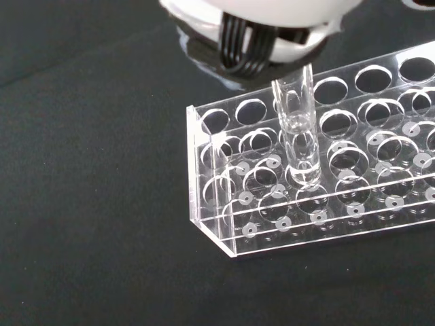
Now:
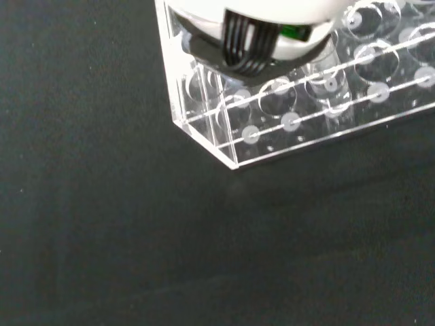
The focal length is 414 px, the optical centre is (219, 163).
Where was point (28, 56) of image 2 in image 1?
[39, 175]
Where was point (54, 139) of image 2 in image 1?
[56, 256]
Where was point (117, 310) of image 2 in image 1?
out of view
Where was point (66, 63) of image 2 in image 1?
[73, 185]
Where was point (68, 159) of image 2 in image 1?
[67, 277]
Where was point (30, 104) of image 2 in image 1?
[37, 220]
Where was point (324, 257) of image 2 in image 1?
out of view
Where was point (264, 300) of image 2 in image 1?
out of view
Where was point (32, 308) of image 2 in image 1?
out of view
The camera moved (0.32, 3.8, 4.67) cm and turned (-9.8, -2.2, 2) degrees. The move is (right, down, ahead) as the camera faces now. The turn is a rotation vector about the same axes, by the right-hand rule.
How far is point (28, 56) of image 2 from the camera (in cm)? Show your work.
Same point in image 1: (39, 175)
Lens distortion: small
With the camera's turn undone = (39, 175) rotated by (9.8, 2.2, -2) degrees = (56, 110)
Shift in y = 110 − 56 = 54 px
Pixels from centre = 110 − 163 = -53 px
Depth = (focal length × move down − pixels from centre × move ahead) ÷ shift = (414 × 3.8 − (-53) × 4.67) ÷ 54 = (1573.2 − (-247.51)) ÷ 54 = 1820.71 ÷ 54 = 33.7 cm
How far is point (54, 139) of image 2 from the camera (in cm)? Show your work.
Same point in image 1: (56, 256)
Lens distortion: small
With the camera's turn undone = (56, 256) rotated by (9.8, 2.2, -2) degrees = (80, 188)
Shift in y = 188 − 139 = 49 px
Pixels from centre = 188 − 163 = 25 px
Depth = (focal length × move down − pixels from centre × move ahead) ÷ shift = (414 × 3.8 − 25 × 4.67) ÷ 49 = (1573.2 − 116.75) ÷ 49 = 1456.45 ÷ 49 = 29.7 cm
